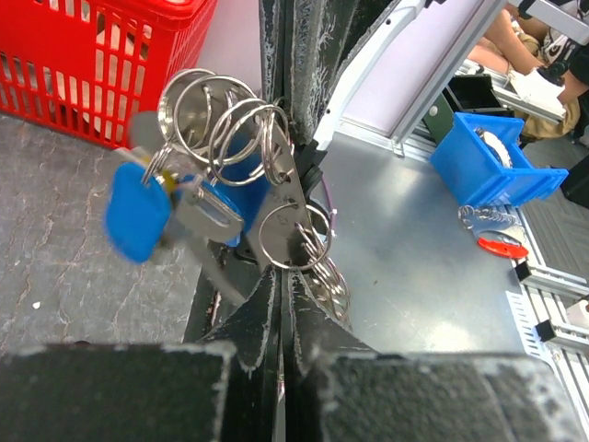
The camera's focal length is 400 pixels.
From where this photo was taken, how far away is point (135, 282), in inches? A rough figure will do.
Roughly 18 inches.

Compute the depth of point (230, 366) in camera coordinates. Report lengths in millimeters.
Depth: 38 millimeters.

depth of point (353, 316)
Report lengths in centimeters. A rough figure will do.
The depth is 52 centimeters.

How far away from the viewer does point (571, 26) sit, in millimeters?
The depth is 716 millimeters.

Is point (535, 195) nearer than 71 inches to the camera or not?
yes

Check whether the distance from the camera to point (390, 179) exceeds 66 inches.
no

